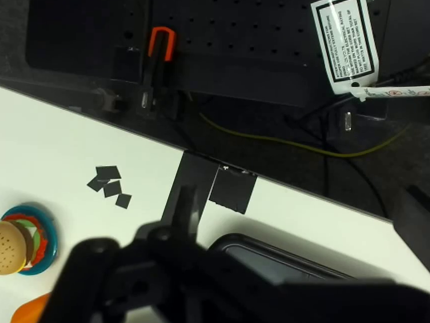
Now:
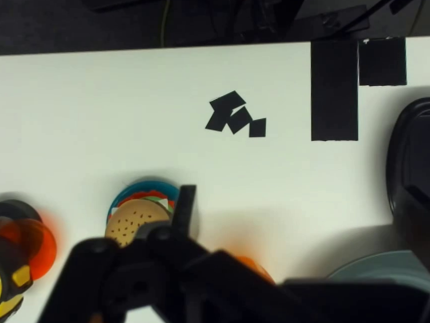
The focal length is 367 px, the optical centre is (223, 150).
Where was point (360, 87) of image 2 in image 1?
[208, 201]
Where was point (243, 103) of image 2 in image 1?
[119, 177]
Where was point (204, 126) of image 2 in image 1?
[86, 183]
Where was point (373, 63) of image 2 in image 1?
[224, 187]
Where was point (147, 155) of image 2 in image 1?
[42, 188]
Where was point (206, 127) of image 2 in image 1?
[88, 184]
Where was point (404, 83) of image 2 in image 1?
[243, 212]
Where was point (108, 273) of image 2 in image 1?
on the gripper
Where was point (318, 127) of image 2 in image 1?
[167, 217]
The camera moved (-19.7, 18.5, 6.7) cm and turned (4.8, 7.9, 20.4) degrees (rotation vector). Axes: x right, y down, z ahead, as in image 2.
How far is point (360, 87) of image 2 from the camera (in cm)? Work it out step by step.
Match in image 1: (208, 201)
Lens distortion: small
With the camera's turn undone = (208, 201) rotated by (-4.8, -7.9, -20.4) degrees = (182, 244)
Shift in x = 182 − 360 = -178 px
Pixels from centre = 182 − 223 = -41 px
Depth = (focal length × move right − pixels from centre × move ahead) ÷ shift = (367 × (-19.7) − (-41) × 6.7) ÷ (-178) = (-7229.9 − (-274.7)) ÷ (-178) = -6955.2 ÷ (-178) = 39.1 cm
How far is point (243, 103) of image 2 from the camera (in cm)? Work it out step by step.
Match in image 1: (119, 177)
Lens distortion: small
With the camera's turn undone = (119, 177) rotated by (-4.8, -7.9, -20.4) degrees = (84, 256)
Shift in x = 84 − 243 = -159 px
Pixels from centre = 84 − 223 = -139 px
Depth = (focal length × move right − pixels from centre × move ahead) ÷ shift = (367 × (-19.7) − (-139) × 6.7) ÷ (-159) = (-7229.9 − (-931.3)) ÷ (-159) = -6298.6 ÷ (-159) = 39.6 cm
